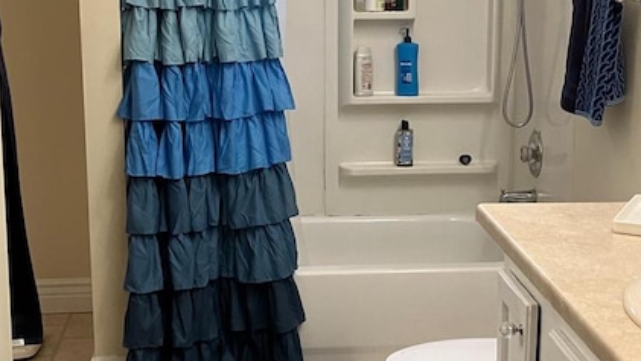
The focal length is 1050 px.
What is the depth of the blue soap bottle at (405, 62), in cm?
413.7
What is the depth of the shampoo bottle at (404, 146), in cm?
419.1
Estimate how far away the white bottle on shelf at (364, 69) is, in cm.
413.7
